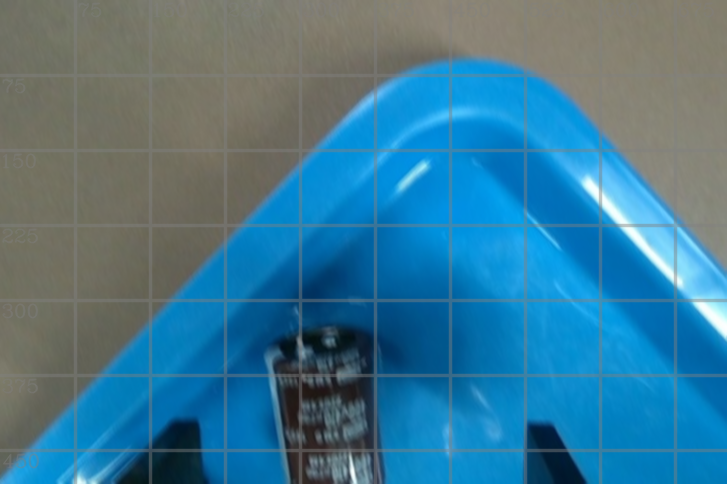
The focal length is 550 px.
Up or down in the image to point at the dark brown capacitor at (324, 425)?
up
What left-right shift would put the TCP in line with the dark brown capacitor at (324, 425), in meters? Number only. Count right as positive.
-0.009
